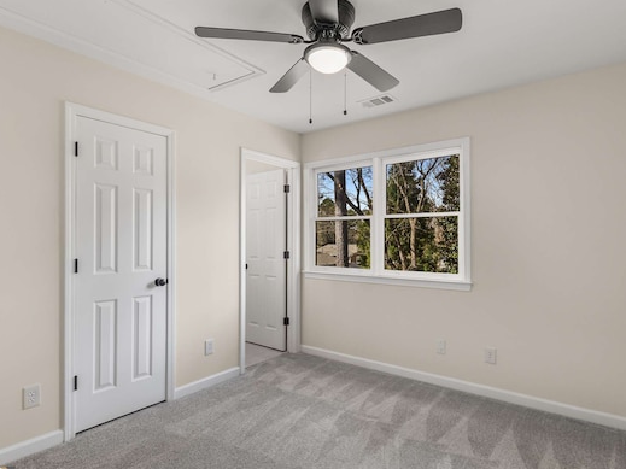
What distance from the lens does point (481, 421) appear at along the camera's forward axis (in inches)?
106

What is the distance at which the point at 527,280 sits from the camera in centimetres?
292

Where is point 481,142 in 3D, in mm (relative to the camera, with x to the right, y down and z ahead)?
(1462, -792, 3160)

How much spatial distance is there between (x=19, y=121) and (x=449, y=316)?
349cm

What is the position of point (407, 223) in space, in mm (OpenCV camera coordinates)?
(948, -109, 3696)

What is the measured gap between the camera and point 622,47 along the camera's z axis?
234 centimetres

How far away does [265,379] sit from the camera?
11.7 ft

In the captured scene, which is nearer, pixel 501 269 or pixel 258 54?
pixel 258 54

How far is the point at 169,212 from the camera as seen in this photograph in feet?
10.2

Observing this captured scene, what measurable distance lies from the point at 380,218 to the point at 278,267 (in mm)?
1416

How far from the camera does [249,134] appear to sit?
381 centimetres

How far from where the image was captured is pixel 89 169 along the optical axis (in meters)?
2.63

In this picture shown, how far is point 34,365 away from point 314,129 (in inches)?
129

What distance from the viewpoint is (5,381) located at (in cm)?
225

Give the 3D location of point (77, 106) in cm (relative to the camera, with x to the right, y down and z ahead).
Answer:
(-159, -86, 256)

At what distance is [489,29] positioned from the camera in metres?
2.18

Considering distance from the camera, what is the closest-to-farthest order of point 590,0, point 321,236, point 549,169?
point 590,0 → point 549,169 → point 321,236

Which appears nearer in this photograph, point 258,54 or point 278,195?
point 258,54

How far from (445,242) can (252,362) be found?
239 cm

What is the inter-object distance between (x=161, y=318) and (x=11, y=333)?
97 centimetres

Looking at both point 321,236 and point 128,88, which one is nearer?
point 128,88

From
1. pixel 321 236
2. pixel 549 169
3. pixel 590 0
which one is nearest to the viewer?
pixel 590 0

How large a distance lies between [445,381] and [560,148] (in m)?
2.17
